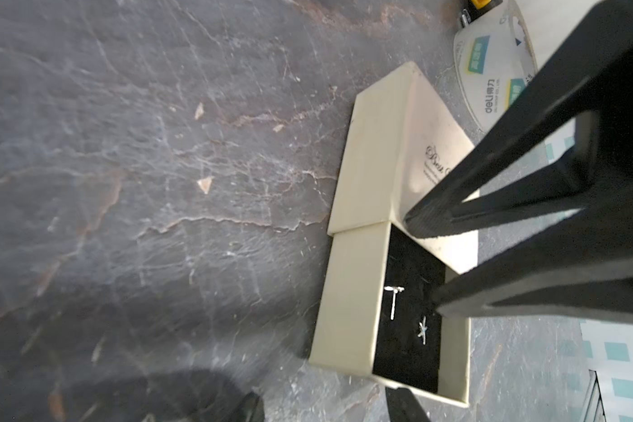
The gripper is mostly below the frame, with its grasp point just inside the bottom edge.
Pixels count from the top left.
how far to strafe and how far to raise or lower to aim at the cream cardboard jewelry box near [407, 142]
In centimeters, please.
right: 3.5 cm, up: 6.3 cm
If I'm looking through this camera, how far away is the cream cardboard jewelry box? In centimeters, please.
approximately 12.9 cm
